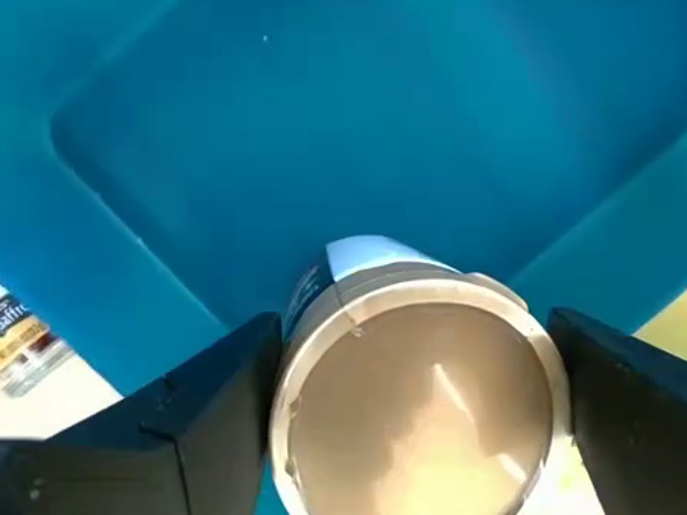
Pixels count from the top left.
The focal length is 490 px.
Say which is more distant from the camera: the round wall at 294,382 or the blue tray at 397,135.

the blue tray

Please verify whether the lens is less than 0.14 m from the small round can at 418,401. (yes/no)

yes

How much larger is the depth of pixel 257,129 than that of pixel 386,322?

0.100 m

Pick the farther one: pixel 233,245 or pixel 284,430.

pixel 233,245

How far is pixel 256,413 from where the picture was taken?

0.086 m

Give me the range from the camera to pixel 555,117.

0.188 m

